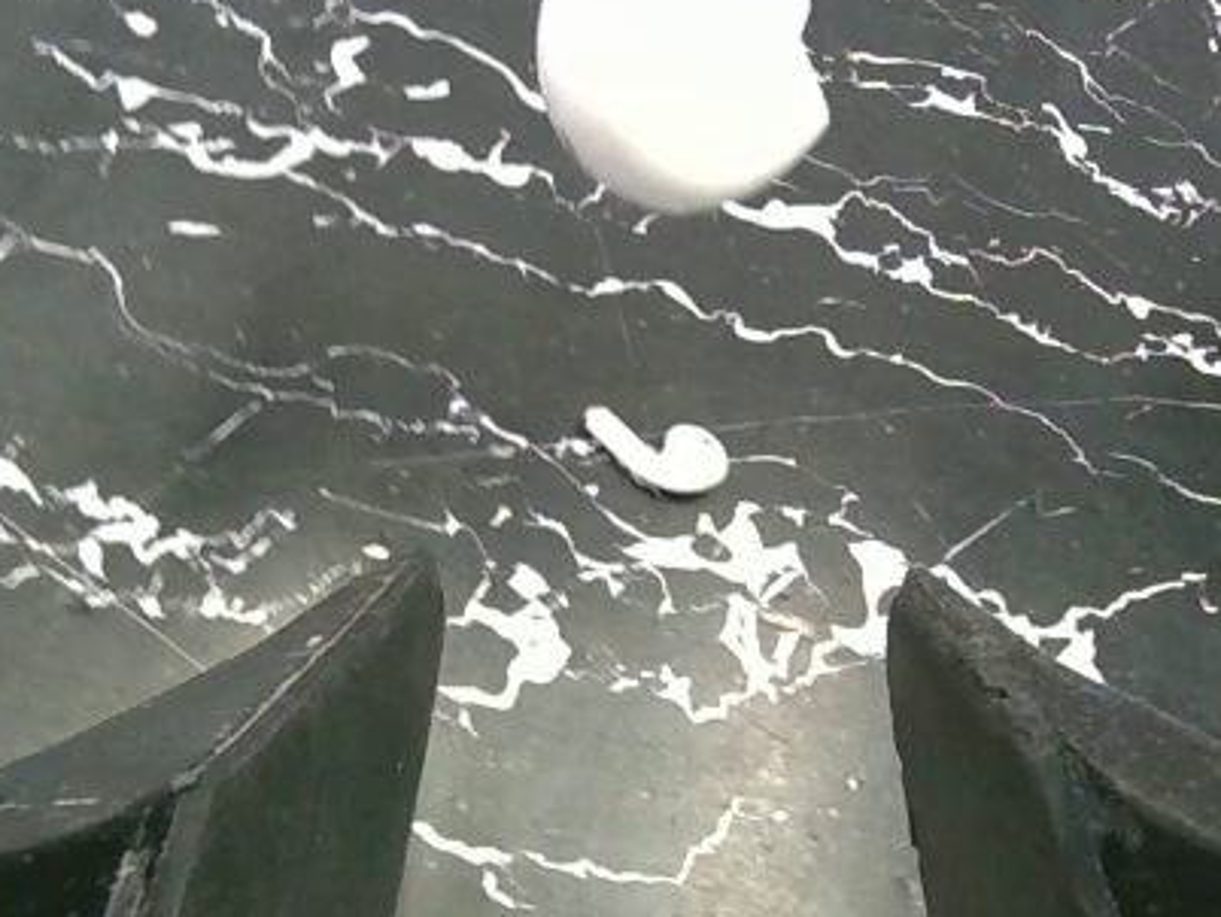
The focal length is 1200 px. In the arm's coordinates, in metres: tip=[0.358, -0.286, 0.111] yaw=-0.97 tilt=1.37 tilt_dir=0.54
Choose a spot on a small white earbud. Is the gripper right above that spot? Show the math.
Small white earbud: pixel (690, 463)
Going straight down, the gripper lands at: (521, 770)
Offset right in the picture ≈ 0.032 m
Offset up in the picture ≈ 0.069 m
Picture right, in the arm's axes = (cos(yaw), sin(yaw)) = (cos(-0.97), sin(-0.97)) = (0.565, -0.825)
Picture up, in the arm's axes = (-sin(yaw), cos(yaw)) = (0.825, 0.565)
Move = offset right * picture right + offset up * picture up = 0.032 * (0.565, -0.825) + 0.069 * (0.825, 0.565) = (0.075, 0.013) m
Goal = tip + move = (0.358, -0.286) + (0.075, 0.013) = (0.433, -0.273) m
Distance to move = sqrt(0.075^2 + 0.013^2) = 0.076 m
Lined up (within 0.02 m)? 0.076 >= 0.02, so no
